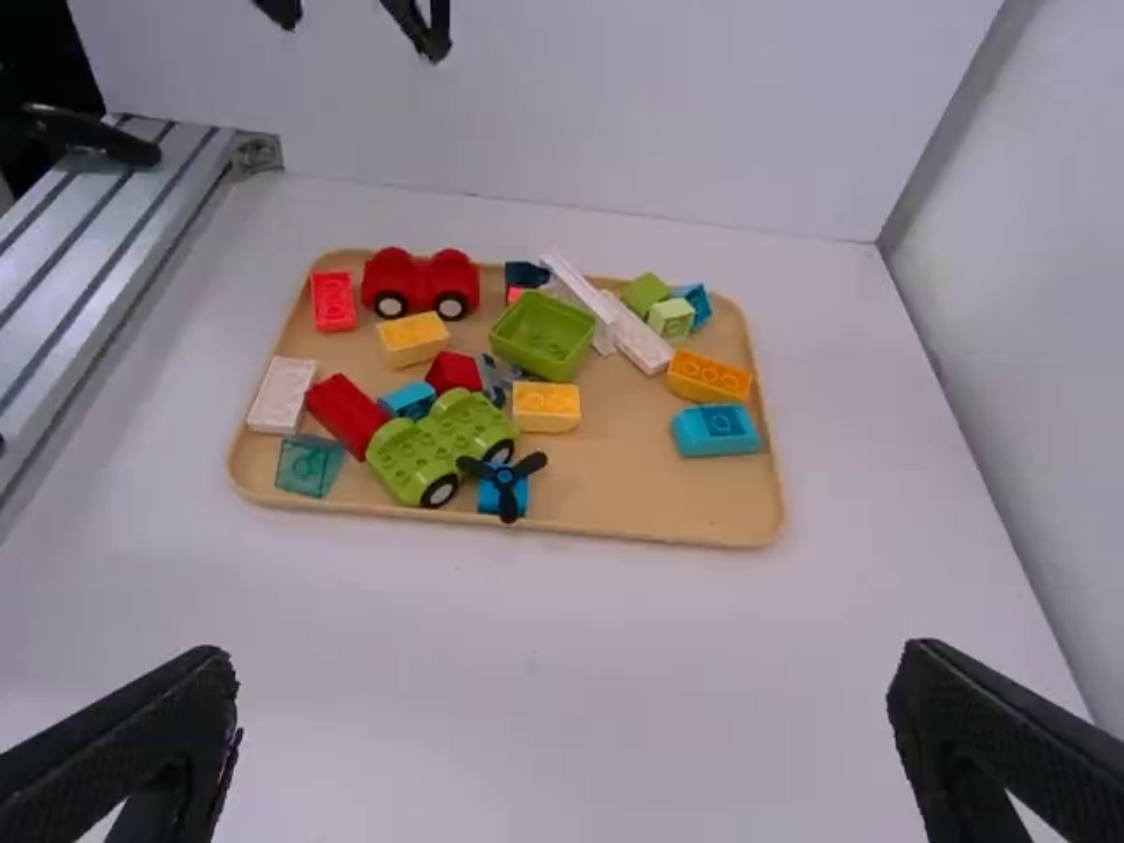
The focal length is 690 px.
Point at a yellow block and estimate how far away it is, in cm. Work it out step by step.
Pixel: (545, 408)
Opposite edges: (513, 406), (578, 406)
Apparent size = 578 − 513 = 65 px
Physical size ≈ 4.7 cm
Distance from the camera = focal length × physical size / apparent size = 690 × 4.7 / 65 = 49.9 cm
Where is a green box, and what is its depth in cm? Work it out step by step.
Pixel: (540, 334)
Opposite edges: (501, 318), (586, 353)
Apparent size = √((586 − 501)² + (353 − 318)²) = 92 px
Physical size ≈ 6.9 cm
Distance from the camera = focal length × physical size / apparent size = 690 × 6.9 / 92 = 51.8 cm
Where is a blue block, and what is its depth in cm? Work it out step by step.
Pixel: (708, 429)
Opposite edges: (673, 430), (756, 430)
Apparent size = 756 − 673 = 83 px
Physical size ≈ 6.1 cm
Distance from the camera = focal length × physical size / apparent size = 690 × 6.1 / 83 = 50.7 cm
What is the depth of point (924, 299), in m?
0.694
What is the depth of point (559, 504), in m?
0.470
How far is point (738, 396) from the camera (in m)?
0.530
